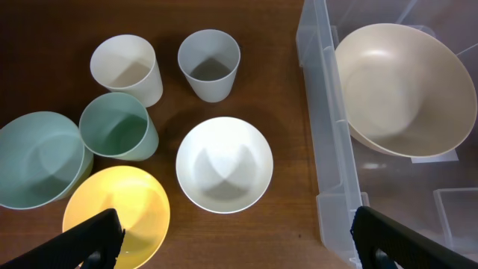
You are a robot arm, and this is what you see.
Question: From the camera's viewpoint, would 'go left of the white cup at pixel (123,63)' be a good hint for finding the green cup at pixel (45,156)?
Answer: yes

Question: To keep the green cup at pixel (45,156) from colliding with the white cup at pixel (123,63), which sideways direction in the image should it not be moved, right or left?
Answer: right

